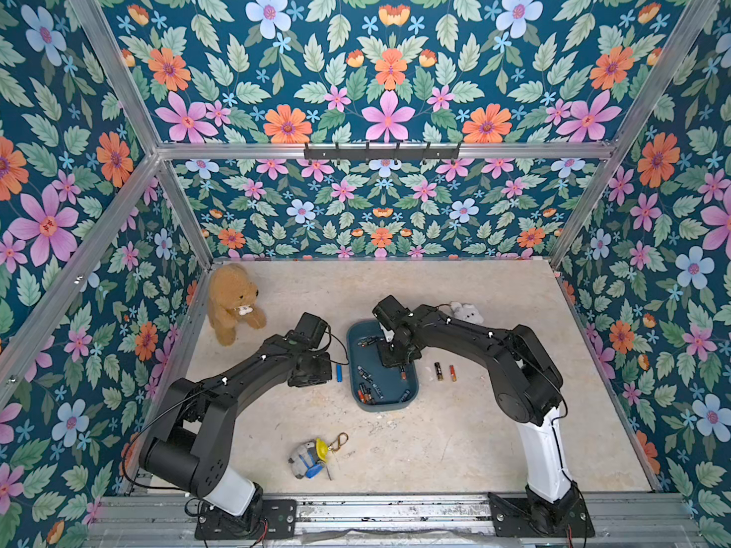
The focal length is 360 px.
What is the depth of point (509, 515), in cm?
75.1
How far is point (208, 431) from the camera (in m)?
0.45
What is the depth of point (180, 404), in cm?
46.1
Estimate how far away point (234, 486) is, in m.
0.59
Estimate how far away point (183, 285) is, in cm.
114.8
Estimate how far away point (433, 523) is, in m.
0.75
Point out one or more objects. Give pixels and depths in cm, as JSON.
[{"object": "keychain toy with yellow cap", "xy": [307, 458], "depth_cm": 78.6}, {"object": "brown teddy bear", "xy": [232, 295], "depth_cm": 91.1}]
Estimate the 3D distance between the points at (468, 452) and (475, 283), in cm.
53.2
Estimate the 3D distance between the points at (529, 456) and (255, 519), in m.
0.51
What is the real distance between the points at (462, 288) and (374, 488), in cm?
64.1
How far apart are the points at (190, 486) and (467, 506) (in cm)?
58.7
